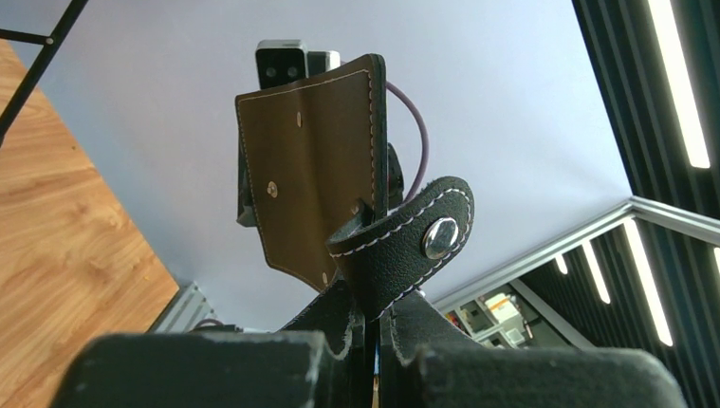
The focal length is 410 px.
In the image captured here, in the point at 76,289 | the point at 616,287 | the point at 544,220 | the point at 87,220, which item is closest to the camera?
the point at 76,289

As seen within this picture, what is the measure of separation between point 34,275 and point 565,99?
0.917 m

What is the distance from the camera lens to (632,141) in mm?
2538

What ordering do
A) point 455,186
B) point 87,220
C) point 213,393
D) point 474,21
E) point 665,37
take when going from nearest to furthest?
1. point 213,393
2. point 455,186
3. point 87,220
4. point 474,21
5. point 665,37

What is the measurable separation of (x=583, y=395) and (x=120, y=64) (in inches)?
33.91

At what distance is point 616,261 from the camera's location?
134.78 inches

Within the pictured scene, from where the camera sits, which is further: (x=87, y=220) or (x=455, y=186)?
(x=87, y=220)

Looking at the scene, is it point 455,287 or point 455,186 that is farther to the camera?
point 455,287

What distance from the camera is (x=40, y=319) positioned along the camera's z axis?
1.567ft

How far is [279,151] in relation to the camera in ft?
0.623

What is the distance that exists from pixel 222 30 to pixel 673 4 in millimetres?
2121

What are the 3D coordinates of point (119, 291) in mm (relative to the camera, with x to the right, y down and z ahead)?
(-360, 131, 623)

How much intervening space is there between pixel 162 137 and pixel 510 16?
0.688 m

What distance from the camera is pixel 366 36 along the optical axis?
2.474 ft

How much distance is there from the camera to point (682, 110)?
203.2 cm

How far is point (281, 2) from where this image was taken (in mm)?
729

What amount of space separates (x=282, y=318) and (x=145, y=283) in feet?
0.955

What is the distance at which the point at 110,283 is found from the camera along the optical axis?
0.614 metres

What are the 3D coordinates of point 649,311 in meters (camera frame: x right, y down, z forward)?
(2.407, 0.896, 3.268)

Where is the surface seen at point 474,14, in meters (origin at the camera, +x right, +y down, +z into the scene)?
(0.215, -0.355, 0.759)

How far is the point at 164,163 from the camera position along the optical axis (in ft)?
2.552

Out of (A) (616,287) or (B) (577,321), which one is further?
(B) (577,321)

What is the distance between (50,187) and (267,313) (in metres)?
0.453
